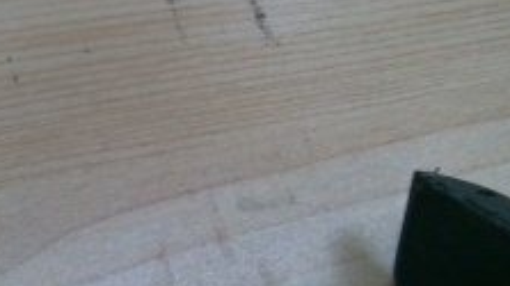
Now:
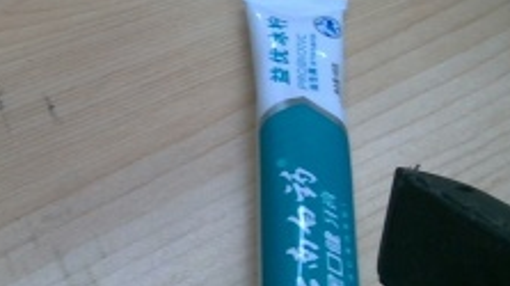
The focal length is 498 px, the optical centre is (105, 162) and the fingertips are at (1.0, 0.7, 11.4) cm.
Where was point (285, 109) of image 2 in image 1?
out of view
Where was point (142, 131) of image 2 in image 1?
[426, 87]
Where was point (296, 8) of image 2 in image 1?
out of view
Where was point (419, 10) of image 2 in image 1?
out of view
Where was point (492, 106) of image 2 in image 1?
out of view
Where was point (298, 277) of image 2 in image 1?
out of view
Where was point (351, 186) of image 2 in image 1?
out of view
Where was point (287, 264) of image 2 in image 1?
out of view
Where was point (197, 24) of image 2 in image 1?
out of view
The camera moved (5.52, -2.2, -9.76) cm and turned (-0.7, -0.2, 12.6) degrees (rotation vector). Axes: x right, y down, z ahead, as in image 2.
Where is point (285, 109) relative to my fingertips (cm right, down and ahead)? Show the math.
Match in image 1: out of view, so can't triangulate
Depth ~ 18.9 cm
Right of the camera = (x - centre x) * depth / focal length = (285 - 105) * 18.9 / 498 = 6.8 cm
Down from the camera = (y - centre y) * depth / focal length = (109 - 162) * 18.9 / 498 = -2.0 cm
From the fingertips = (right, down, depth) - fingertips = (6.8, -2.0, 18.9) - (1.0, 0.7, 11.4) = (5.8, -2.7, 7.5) cm
Would closing now pinch that exact spot? no
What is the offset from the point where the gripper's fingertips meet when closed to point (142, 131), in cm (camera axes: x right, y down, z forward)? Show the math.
Match in image 1: (426, 87)
Lens distortion: small
Corrected for the turn = (426, 87) rotated by (0.7, 0.2, -12.6) degrees = (404, 12)
Parallax in x = 404 - 142 = 262 px
Pixels from centre = 404 - 105 = 299 px
Depth = (focal length * move right - pixels from centre * move ahead) / parallax = (498 * 5.52 - 299 * (-9.76)) / 262 = (2748.96 - (-2918.24)) / 262 = 5667.2 / 262 = 21.6 cm
Right of the camera = (x - centre x) * depth / focal length = (142 - 105) * 21.6 / 498 = 1.6 cm
Down from the camera = (y - centre y) * depth / focal length = (131 - 162) * 21.6 / 498 = -1.3 cm
From the fingertips = (right, down, depth) - fingertips = (1.6, -1.3, 21.6) - (1.0, 0.7, 11.4) = (0.6, -2.0, 10.2) cm
Would closing now pinch that exact spot? no
